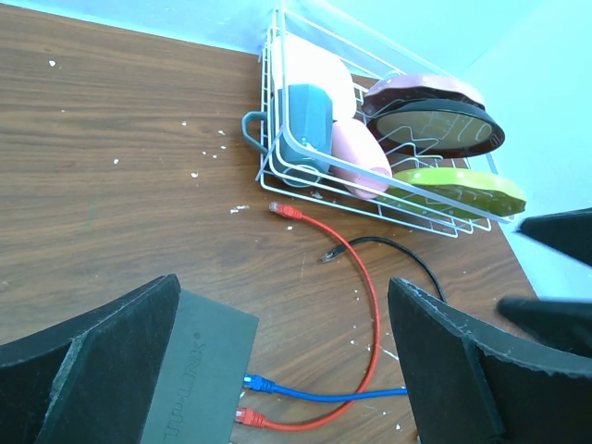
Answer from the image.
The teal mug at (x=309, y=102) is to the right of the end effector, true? yes
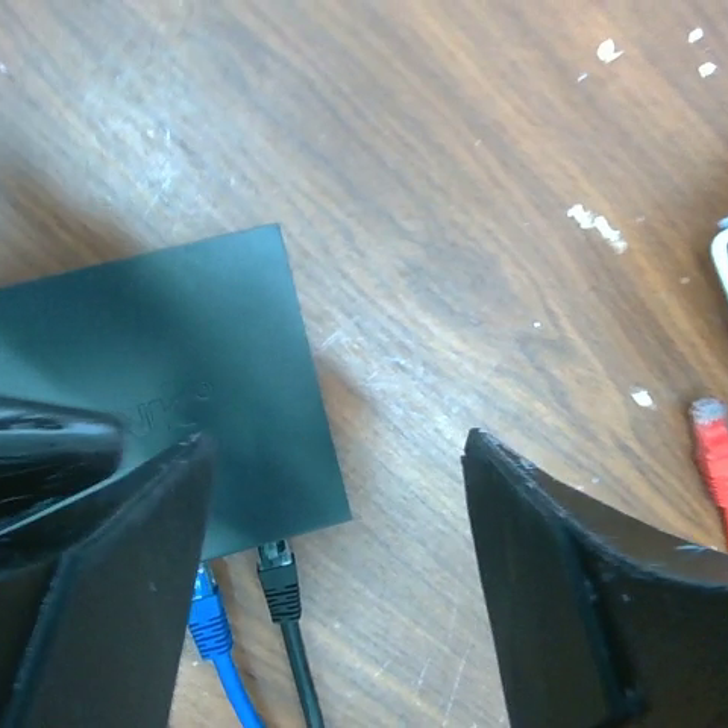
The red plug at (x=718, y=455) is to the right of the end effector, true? yes
